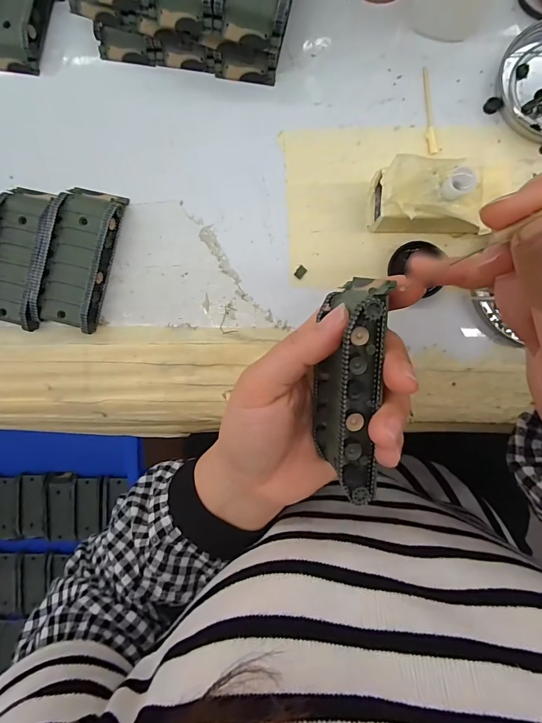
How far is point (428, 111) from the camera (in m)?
0.25
